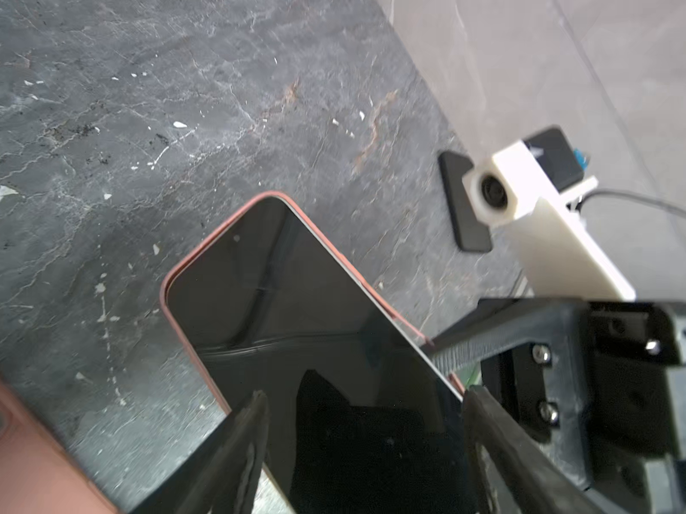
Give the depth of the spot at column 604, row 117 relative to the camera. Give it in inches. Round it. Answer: About 15 in
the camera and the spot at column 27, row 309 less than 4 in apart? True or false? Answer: False
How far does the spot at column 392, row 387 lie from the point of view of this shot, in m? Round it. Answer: About 0.12 m
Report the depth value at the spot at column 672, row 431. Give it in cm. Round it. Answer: About 9 cm
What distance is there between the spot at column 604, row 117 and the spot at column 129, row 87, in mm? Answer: About 567 mm
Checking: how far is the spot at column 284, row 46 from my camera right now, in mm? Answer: About 329 mm
